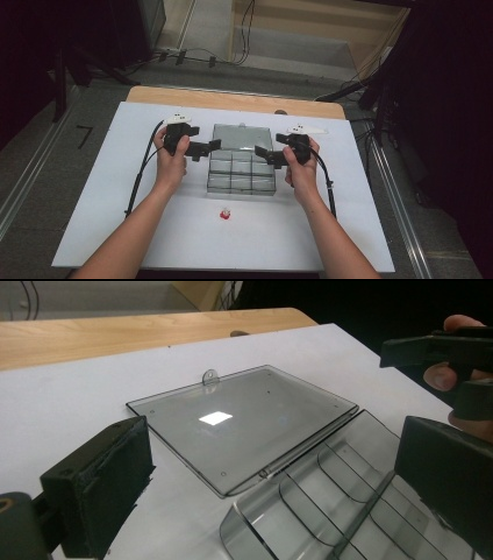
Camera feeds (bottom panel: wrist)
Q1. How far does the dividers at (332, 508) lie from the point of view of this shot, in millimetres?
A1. 211 millimetres.

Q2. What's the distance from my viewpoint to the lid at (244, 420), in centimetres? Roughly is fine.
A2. 25 centimetres.

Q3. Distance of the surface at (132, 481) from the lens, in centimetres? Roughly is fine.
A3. 8 centimetres.

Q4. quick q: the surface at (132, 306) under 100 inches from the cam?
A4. Yes.

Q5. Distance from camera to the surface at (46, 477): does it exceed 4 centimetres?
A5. Yes.

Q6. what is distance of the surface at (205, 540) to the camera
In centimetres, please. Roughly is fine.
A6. 16 centimetres.

